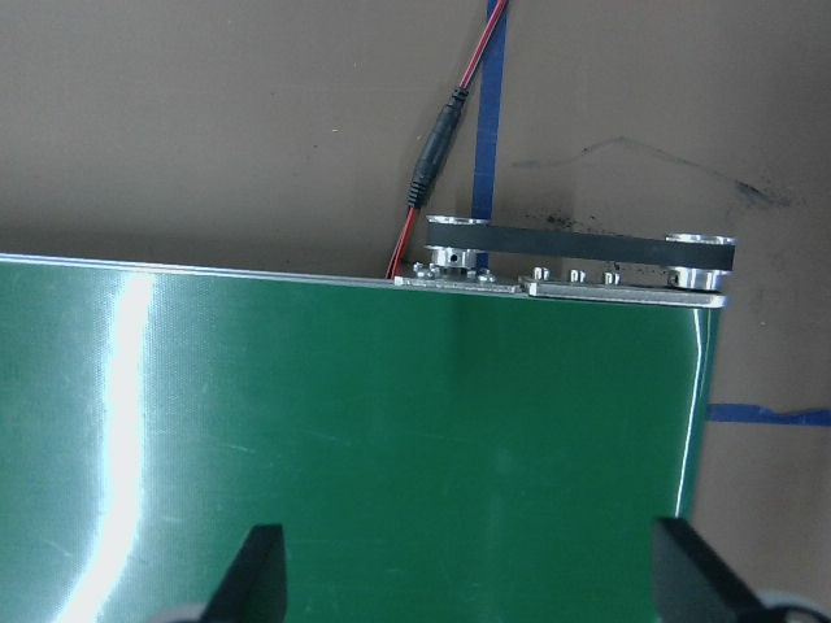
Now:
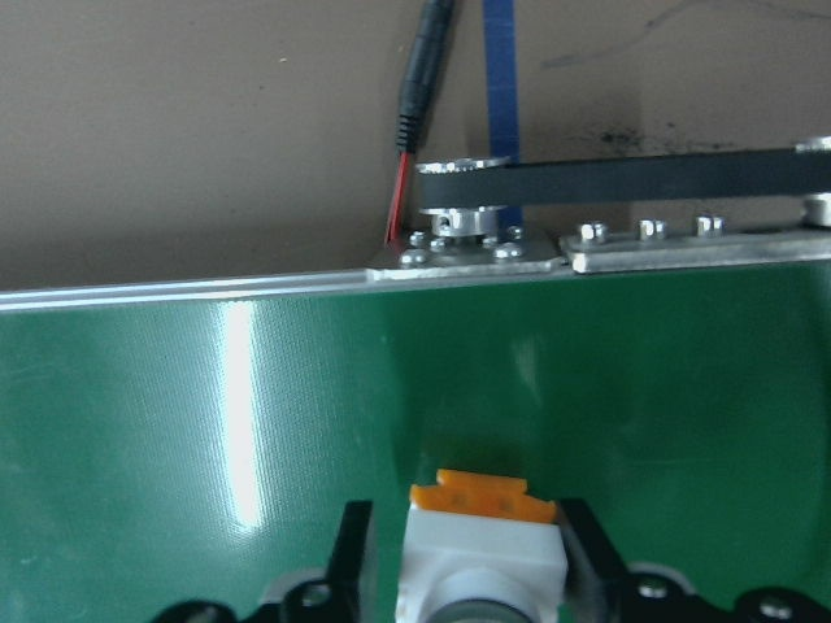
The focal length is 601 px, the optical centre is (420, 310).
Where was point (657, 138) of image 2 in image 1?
[583, 224]
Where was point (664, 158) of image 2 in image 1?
[587, 233]
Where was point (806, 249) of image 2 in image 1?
[665, 298]
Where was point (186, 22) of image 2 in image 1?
[268, 93]
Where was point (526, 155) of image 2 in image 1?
[495, 221]
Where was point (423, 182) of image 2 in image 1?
[429, 228]
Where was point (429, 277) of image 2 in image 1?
[436, 286]
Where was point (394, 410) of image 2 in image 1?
[398, 374]
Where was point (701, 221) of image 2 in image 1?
[607, 275]
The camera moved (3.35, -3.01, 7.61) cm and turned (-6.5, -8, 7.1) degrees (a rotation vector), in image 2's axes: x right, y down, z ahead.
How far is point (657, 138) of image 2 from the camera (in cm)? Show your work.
Match in image 1: (583, 224)
Lens distortion: small
Corrected for the turn = (583, 224) rotated by (6.5, 8, -7.1) degrees = (665, 120)
Parallax in y = 120 - 138 = -18 px
Pixels from centre = 120 - 310 = -190 px
Depth = (focal length × move down - pixels from centre × move ahead) / parallax = (601 × (-3.01) - (-190) × 7.61) / (-18) = (-1809.01 - (-1445.9)) / (-18) = -363.11 / (-18) = 20.2 cm
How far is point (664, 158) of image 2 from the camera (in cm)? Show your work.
Match in image 1: (587, 233)
Lens distortion: small
Corrected for the turn = (587, 233) rotated by (6.5, 8, -7.1) degrees = (671, 129)
Parallax in y = 129 - 158 = -29 px
Pixels from centre = 129 - 310 = -181 px
Depth = (focal length × move down - pixels from centre × move ahead) / parallax = (601 × (-3.01) - (-181) × 7.61) / (-29) = (-1809.01 - (-1377.41)) / (-29) = -431.6 / (-29) = 14.9 cm
